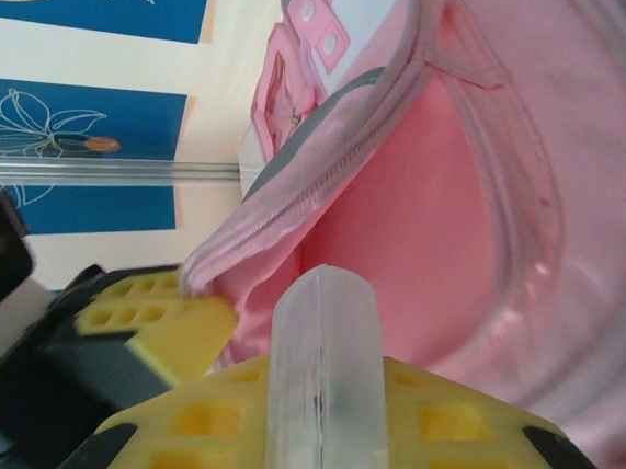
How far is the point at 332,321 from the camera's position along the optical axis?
0.236 feet

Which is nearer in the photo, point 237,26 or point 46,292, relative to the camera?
point 46,292

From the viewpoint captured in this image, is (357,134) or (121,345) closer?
(357,134)

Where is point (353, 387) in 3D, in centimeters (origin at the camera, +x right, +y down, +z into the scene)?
(0.6, 2.2, 6.4)

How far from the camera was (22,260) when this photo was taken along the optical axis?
18.9 cm

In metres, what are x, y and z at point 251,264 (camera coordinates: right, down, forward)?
(-0.023, 0.011, 0.163)

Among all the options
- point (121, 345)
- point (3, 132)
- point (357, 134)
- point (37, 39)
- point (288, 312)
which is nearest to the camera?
point (288, 312)

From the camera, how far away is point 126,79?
63.3 cm

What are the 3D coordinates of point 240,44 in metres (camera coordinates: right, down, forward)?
(-0.101, -0.267, 0.594)

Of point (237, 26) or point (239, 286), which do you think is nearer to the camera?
point (239, 286)

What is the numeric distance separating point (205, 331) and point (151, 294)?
32mm

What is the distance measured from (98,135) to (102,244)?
215mm

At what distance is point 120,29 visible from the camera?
53.5 cm

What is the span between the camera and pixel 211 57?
61.2cm

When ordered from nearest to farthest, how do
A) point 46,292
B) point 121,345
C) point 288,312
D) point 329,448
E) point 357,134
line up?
point 329,448 → point 288,312 → point 357,134 → point 121,345 → point 46,292

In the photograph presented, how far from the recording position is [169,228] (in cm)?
90.5

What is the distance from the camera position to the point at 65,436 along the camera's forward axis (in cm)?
17.7

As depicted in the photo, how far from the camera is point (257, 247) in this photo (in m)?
0.141

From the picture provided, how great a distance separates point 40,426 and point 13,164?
2.652 ft

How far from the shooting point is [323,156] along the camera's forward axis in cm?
12.8

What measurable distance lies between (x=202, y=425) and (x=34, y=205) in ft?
2.994

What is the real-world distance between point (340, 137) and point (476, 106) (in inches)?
2.87

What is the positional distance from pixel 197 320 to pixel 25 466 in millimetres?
82
